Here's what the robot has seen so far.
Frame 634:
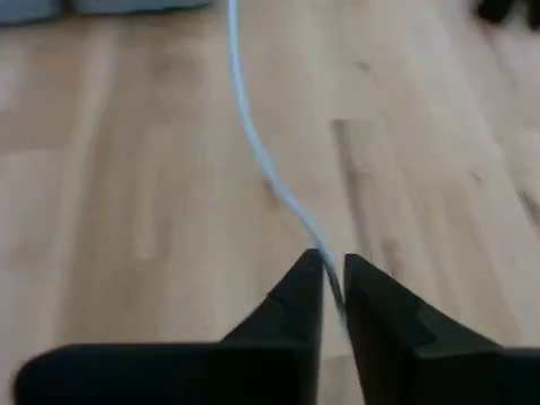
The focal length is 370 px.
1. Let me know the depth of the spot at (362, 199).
0.242 m
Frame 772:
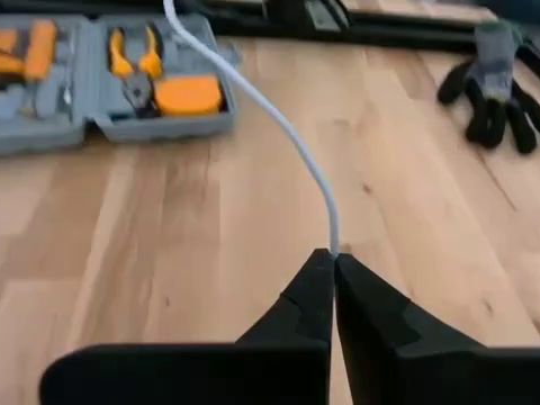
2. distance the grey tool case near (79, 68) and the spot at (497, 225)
0.410 m
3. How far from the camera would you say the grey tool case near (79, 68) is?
0.359 m
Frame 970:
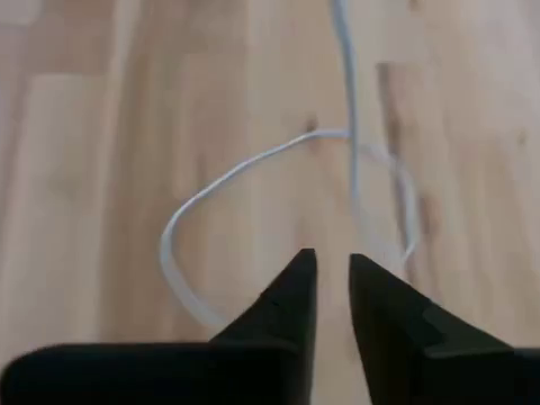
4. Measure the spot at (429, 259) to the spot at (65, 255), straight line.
0.205 m
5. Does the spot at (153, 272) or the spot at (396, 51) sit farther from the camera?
the spot at (396, 51)
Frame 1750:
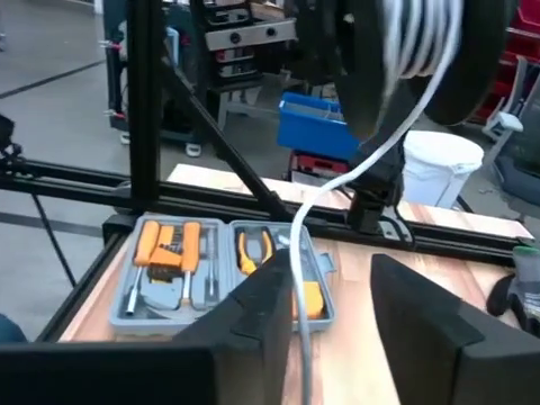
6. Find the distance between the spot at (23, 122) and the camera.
2.469 m
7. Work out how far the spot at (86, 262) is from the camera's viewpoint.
1.493 m
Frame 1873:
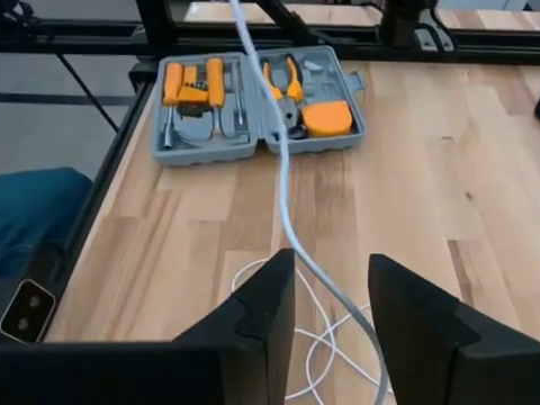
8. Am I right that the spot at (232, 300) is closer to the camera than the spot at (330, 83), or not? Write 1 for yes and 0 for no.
1
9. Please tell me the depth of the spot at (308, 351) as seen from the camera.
0.294 m
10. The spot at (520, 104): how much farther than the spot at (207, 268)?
0.128 m
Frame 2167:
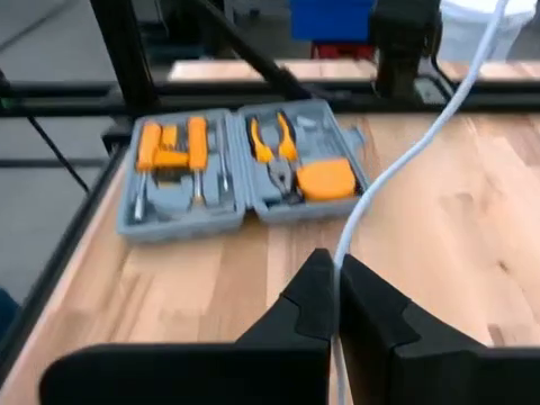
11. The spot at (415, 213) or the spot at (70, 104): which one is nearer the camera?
the spot at (415, 213)
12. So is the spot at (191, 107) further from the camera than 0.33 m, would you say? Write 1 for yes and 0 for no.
1
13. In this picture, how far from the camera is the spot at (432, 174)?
0.406 m
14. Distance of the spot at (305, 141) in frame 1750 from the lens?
1.956 m
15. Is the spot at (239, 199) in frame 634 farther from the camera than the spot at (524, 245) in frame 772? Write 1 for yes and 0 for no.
0
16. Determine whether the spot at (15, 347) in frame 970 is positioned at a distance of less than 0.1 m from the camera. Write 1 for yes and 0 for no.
0
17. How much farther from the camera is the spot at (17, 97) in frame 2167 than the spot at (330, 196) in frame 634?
0.312 m
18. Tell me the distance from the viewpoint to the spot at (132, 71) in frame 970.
0.237 m
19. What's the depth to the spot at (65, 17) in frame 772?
0.418 m
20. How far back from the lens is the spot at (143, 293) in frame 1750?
0.419 m
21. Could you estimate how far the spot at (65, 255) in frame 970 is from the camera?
0.202 m
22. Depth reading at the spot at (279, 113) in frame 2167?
0.470 m
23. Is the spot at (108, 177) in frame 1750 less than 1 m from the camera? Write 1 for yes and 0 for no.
1
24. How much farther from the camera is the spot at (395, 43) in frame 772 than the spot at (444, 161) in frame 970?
0.258 m
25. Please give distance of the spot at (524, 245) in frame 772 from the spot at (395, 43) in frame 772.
0.331 m
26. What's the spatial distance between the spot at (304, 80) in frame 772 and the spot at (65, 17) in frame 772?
0.271 m
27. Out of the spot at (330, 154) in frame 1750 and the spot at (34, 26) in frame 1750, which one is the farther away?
the spot at (34, 26) in frame 1750
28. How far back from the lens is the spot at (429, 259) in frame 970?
0.213 m
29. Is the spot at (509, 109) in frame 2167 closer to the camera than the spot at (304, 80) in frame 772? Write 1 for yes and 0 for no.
0
